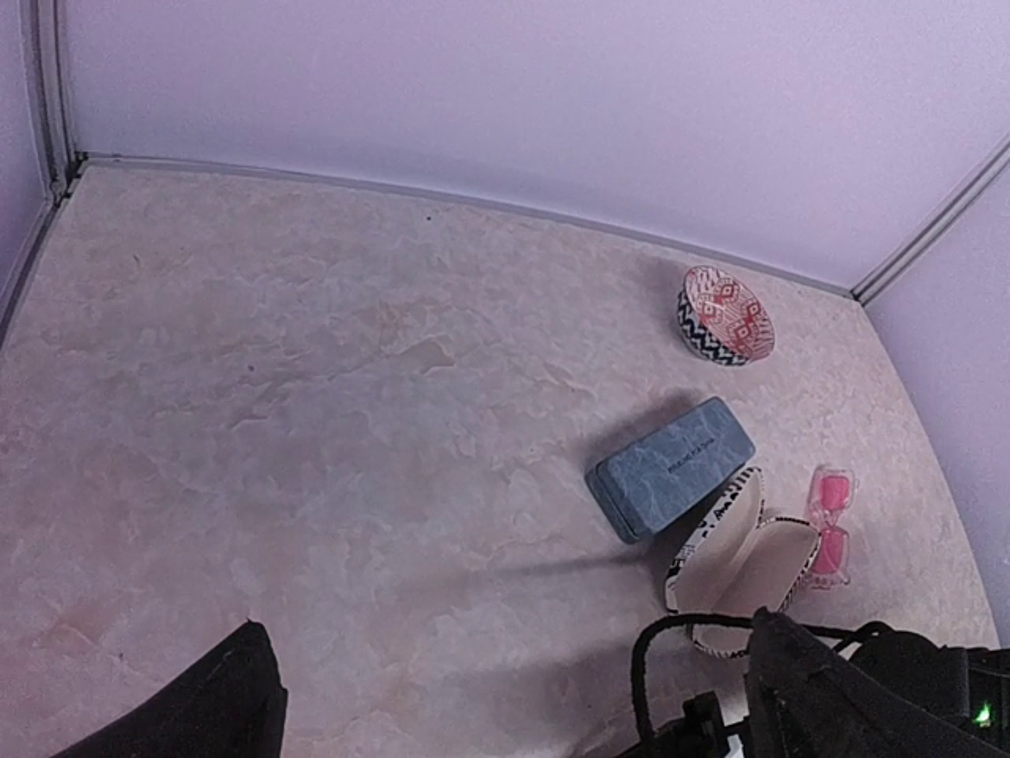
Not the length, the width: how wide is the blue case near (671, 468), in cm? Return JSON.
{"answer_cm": 6.6}

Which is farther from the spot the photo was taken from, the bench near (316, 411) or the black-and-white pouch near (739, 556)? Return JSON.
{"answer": "black-and-white pouch"}

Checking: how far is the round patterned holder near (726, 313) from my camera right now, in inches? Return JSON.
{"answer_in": 22.7}

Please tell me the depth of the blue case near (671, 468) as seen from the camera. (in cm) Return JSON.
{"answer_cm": 41.4}

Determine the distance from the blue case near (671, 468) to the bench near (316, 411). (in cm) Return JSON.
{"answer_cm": 26.6}

